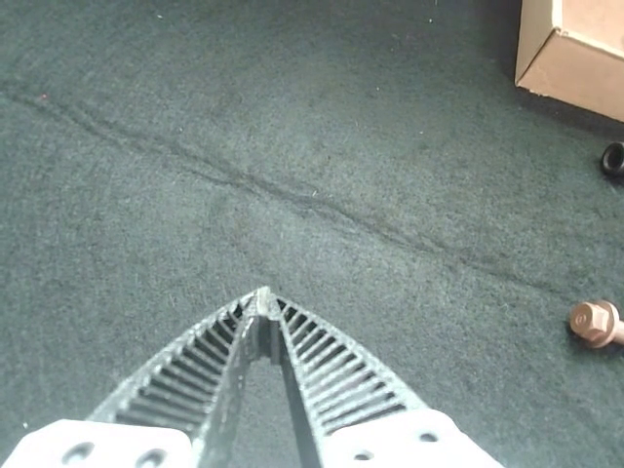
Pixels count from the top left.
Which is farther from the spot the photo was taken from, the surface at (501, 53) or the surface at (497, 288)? The surface at (501, 53).
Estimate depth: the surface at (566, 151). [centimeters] About 25.3 cm.
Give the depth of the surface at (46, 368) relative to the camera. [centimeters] About 15.9 cm.
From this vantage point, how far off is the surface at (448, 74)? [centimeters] About 26.7 cm.
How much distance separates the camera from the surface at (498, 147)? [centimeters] About 24.6 cm.
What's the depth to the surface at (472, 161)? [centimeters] About 23.8 cm.
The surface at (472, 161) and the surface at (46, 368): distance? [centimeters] About 21.6 cm.
